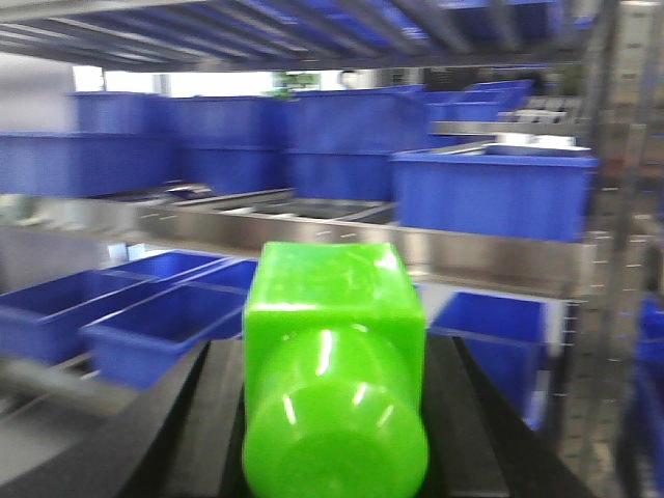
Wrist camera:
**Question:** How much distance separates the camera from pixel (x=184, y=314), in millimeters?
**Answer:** Roughly 1781 millimeters from the viewpoint.

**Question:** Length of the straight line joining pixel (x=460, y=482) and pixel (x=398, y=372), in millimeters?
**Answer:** Approximately 18 millimeters.

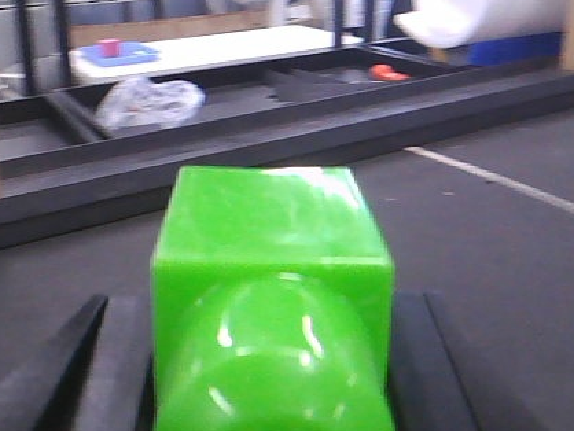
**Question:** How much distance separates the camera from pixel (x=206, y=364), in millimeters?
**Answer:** Roughly 89 millimeters from the viewpoint.

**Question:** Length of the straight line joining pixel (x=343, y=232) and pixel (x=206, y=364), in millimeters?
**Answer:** Approximately 33 millimeters.

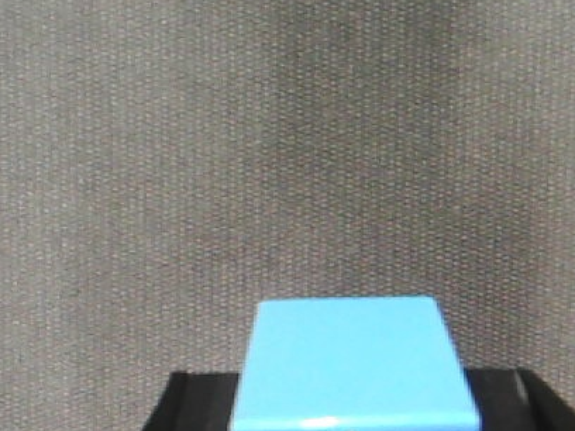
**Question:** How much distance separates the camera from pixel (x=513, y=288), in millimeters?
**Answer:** Roughly 193 millimeters from the viewpoint.

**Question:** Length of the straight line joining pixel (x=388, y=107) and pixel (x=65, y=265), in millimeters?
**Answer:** Approximately 103 millimeters.

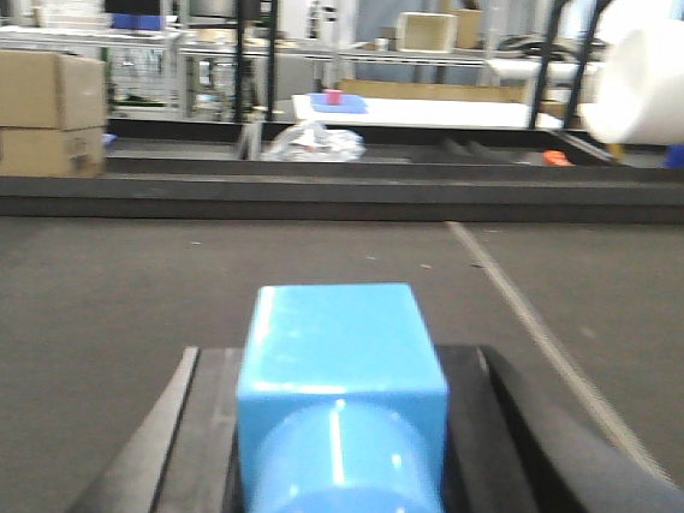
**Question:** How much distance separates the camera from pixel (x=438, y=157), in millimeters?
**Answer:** Roughly 1834 millimeters from the viewpoint.

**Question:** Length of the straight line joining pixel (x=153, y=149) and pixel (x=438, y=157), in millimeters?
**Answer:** Approximately 866 millimeters.

